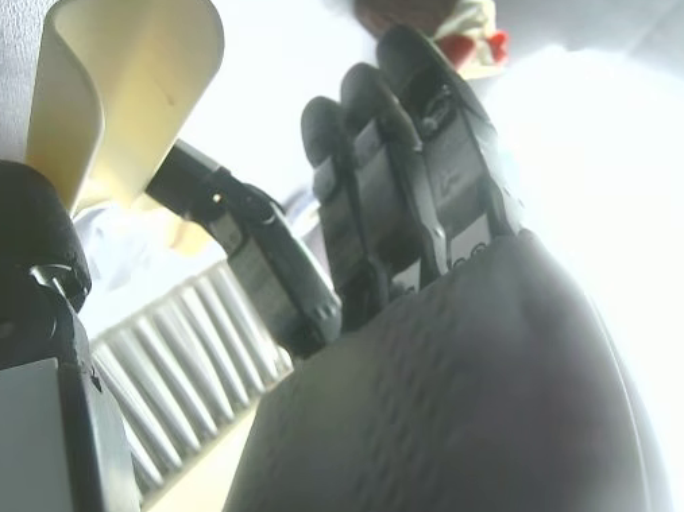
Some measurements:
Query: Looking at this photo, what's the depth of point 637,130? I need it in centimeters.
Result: Around 27.1 centimeters.
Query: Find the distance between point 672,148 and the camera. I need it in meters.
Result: Somewhere near 0.264 meters.
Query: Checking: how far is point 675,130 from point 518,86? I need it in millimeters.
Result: It's about 100 millimeters.
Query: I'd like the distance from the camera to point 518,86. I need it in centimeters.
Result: About 30.7 centimeters from the camera.
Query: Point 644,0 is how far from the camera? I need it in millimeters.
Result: Close to 237 millimeters.
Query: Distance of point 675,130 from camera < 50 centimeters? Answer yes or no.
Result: yes
